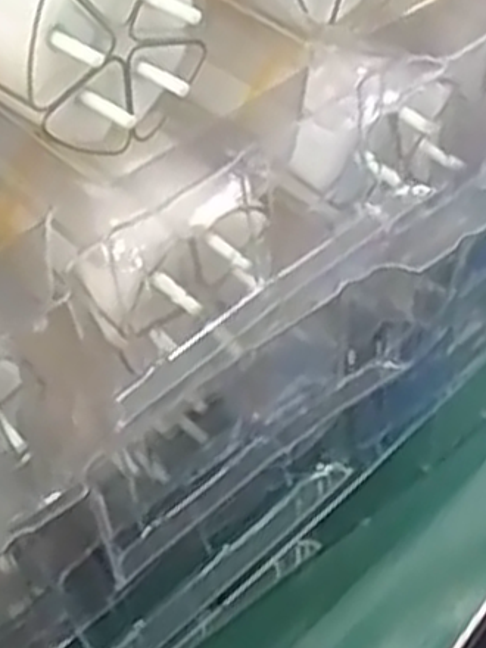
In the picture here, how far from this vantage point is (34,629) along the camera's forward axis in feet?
0.642

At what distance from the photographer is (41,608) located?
0.197m

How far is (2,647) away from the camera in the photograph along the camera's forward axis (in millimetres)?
194

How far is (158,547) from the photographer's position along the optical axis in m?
0.190

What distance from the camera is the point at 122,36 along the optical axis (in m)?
0.174

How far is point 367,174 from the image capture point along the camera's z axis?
0.699 feet

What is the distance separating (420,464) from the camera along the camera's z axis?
29.7 centimetres
